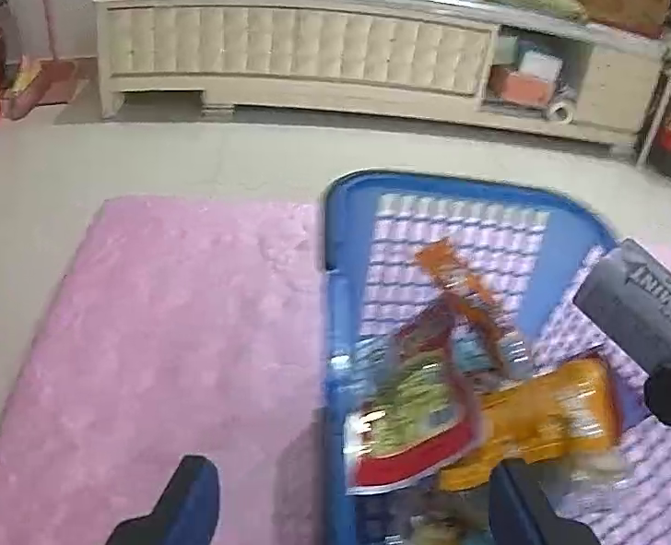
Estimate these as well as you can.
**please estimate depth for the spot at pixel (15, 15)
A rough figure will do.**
about 1579mm

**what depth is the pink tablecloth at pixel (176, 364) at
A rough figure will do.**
about 367mm

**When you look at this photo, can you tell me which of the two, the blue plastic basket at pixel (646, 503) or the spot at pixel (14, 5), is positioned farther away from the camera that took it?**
the spot at pixel (14, 5)

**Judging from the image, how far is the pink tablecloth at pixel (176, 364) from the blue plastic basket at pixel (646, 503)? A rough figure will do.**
about 299mm

